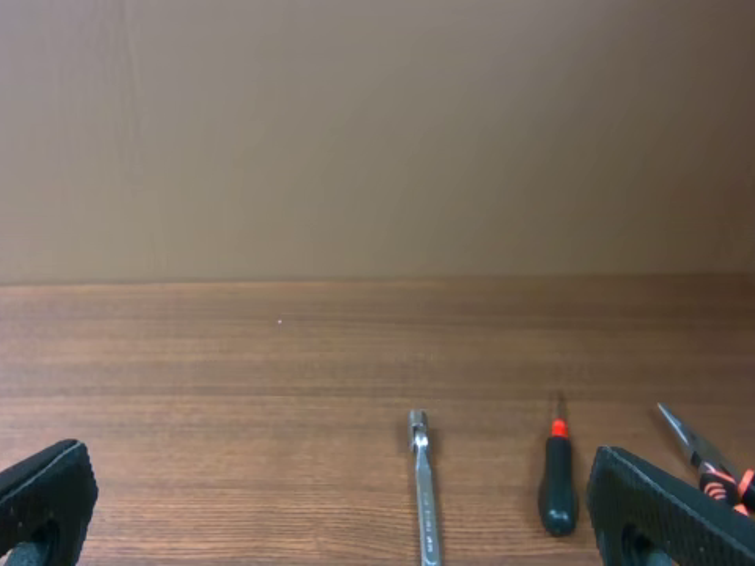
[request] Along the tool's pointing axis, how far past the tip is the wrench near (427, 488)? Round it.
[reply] 7 inches.
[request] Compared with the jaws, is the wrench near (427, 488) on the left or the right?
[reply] Right.
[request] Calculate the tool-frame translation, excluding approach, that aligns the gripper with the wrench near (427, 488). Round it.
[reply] Right by 2 inches, then down by 7 inches.
